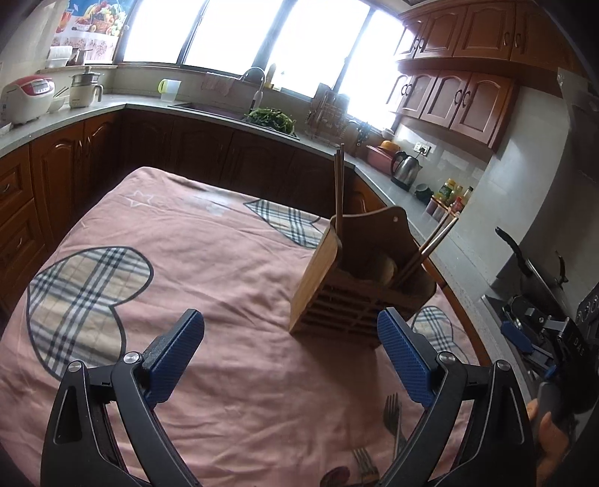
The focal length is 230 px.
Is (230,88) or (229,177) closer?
(229,177)

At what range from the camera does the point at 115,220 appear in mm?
302

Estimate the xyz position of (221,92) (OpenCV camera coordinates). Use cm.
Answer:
(-48.3, -111.1, 136.3)

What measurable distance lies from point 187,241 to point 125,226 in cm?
11.1

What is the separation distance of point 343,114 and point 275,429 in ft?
5.59

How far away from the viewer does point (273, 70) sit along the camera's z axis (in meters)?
1.33

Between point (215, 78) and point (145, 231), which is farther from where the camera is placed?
point (215, 78)

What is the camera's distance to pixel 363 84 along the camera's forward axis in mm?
1560

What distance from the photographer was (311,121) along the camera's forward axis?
140.8 centimetres

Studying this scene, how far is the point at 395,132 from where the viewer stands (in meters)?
1.76

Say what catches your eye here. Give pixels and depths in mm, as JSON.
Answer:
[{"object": "wooden utensil holder", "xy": [348, 296], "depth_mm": 241}, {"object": "tabletop", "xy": [210, 262], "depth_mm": 323}]

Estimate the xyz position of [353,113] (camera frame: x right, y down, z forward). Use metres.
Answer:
(0.562, -1.139, 1.706)

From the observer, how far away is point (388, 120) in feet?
5.68

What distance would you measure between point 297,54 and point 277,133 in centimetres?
95.7

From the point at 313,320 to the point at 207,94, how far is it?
1738 mm

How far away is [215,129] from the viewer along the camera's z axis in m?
1.07

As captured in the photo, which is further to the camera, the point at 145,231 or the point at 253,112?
the point at 253,112

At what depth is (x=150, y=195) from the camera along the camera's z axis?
1.281 feet
